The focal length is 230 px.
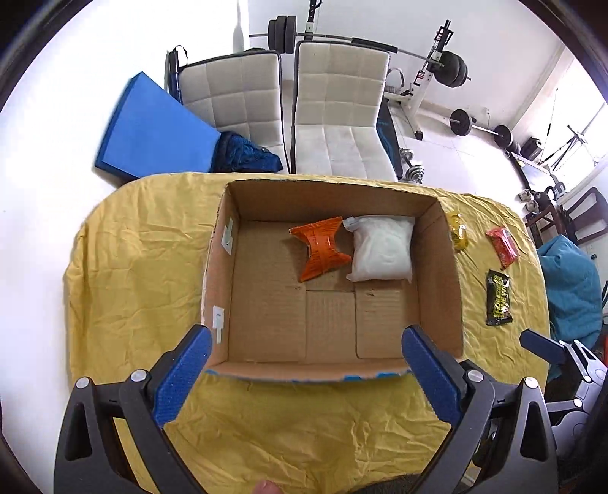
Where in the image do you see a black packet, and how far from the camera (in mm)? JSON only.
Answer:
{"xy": [499, 298], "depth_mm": 378}

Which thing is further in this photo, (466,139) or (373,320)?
(466,139)

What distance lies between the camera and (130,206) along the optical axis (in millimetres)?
386

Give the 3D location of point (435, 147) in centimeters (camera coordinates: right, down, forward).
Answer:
(109.9, -93.5, 159.2)

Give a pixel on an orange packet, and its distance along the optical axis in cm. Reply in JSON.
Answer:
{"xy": [321, 249], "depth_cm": 33.9}

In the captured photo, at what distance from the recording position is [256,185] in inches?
12.24

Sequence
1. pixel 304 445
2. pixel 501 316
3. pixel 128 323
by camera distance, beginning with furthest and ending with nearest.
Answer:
pixel 501 316
pixel 128 323
pixel 304 445

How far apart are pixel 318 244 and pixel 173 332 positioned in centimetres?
27.4

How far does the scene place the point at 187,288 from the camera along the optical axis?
357 millimetres

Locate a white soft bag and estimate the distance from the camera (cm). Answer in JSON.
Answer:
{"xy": [382, 249], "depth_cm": 33.5}

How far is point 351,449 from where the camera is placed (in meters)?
0.284

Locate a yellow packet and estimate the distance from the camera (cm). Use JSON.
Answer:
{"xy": [458, 230], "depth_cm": 39.5}

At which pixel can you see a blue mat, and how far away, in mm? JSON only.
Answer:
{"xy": [152, 129], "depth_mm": 456}

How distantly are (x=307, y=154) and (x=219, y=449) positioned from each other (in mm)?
962

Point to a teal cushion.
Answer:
(570, 289)

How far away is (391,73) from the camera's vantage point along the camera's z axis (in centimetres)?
143.4

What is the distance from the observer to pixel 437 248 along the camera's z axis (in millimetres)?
329

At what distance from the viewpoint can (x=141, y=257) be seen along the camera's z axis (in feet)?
1.182

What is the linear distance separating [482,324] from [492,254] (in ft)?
0.586

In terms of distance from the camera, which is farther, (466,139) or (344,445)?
(466,139)

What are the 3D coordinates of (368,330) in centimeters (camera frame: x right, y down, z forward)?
(10.2, 11.5, 35.2)

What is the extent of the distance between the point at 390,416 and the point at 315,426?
126 mm

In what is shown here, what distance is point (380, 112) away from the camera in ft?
4.553
